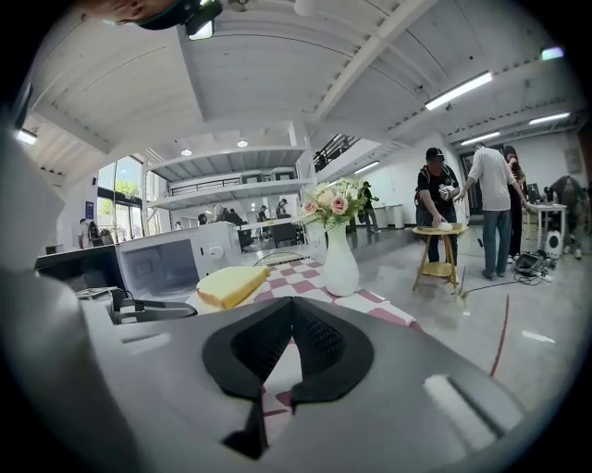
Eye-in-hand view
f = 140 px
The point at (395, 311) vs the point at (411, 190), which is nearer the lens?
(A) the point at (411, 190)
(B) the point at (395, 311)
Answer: (B)
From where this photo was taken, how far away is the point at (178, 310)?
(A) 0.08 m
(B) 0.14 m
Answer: (B)
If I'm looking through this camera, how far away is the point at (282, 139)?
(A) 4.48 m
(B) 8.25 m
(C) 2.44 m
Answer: (A)
